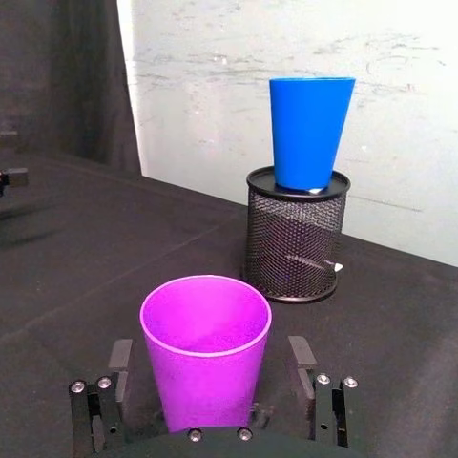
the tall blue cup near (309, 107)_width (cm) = 4.9
